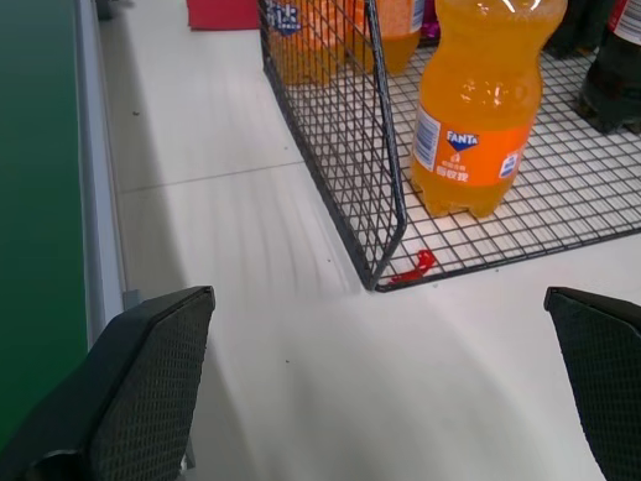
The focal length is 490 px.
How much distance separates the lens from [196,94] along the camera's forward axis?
39.7 centimetres

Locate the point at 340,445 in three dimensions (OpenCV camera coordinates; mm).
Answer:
(8, 86, 200)

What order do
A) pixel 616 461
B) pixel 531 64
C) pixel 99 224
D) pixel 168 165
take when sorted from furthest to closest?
pixel 168 165, pixel 531 64, pixel 99 224, pixel 616 461

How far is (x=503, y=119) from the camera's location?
9.40 inches

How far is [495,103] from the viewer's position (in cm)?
23.5

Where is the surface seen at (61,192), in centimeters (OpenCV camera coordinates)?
(-10.3, -1.9, 19.8)

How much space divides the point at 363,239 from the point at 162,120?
19.1 centimetres

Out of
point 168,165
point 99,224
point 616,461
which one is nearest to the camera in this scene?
point 616,461

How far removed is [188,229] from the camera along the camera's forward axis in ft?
0.96

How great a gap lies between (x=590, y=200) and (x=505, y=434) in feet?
0.58

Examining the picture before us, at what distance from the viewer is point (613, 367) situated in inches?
3.04

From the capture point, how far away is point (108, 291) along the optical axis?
0.533ft

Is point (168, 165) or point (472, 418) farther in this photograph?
point (168, 165)

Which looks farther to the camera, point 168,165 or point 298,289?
point 168,165

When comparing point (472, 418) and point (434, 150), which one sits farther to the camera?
point (434, 150)

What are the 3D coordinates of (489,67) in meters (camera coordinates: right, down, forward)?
(0.078, -0.080, 0.226)

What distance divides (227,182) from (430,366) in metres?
0.18

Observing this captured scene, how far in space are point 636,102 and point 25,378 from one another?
0.38m

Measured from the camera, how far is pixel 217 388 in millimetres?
219

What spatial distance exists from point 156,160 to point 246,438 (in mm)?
211

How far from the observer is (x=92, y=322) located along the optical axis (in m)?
0.15

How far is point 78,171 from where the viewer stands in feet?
0.68

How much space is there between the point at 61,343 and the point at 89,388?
9.8cm
